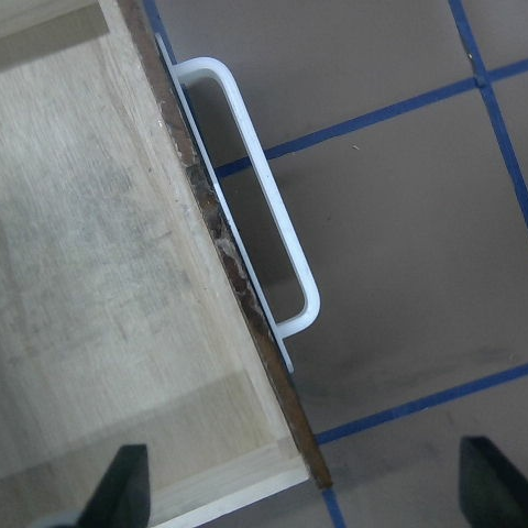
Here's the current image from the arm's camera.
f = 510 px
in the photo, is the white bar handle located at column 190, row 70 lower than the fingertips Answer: no
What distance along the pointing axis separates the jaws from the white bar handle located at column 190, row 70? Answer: approx. 14.8 centimetres
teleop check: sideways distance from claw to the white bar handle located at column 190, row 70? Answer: 5.4 centimetres to the left
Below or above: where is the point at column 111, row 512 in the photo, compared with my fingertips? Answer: below
